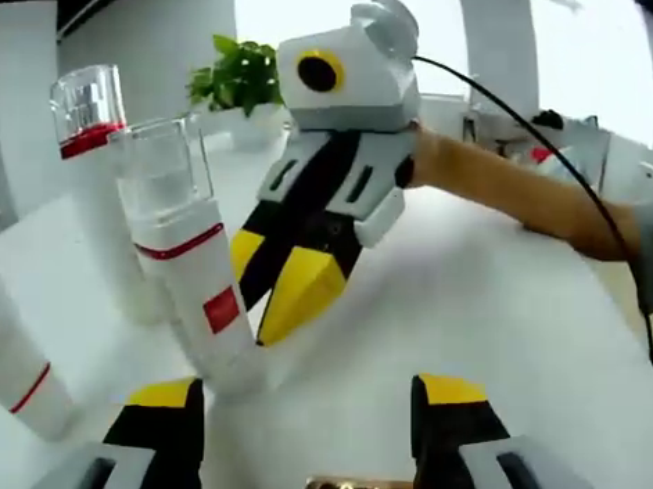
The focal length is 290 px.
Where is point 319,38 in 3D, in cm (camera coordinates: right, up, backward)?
(-0.1, 10.8, -12.6)

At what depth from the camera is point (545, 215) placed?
0.23 metres

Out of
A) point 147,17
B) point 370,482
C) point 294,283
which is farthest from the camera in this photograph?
point 147,17

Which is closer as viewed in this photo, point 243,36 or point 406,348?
point 406,348

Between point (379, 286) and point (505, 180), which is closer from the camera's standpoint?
point (379, 286)

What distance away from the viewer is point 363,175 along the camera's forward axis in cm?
15.2

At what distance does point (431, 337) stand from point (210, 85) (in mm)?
872

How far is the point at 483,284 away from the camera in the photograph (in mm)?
183

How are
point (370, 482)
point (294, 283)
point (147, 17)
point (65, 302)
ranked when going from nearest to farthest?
point (370, 482)
point (294, 283)
point (65, 302)
point (147, 17)

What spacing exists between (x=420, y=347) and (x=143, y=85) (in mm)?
2882

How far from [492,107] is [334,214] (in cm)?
226.5

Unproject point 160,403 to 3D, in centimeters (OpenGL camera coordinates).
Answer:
(-5.4, -5.4, -7.6)

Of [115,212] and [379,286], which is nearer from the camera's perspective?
[115,212]

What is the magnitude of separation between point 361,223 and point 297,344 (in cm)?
7.2

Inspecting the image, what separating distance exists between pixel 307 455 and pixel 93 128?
7.53 inches

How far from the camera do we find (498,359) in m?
0.13

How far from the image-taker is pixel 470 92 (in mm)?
1740

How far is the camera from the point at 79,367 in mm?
121

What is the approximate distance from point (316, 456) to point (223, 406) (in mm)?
49

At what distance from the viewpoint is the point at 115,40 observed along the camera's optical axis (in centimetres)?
175.6

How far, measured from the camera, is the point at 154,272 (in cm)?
8.5

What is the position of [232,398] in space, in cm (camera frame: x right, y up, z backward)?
(-4.2, -7.2, -11.8)

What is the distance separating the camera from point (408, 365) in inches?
5.21
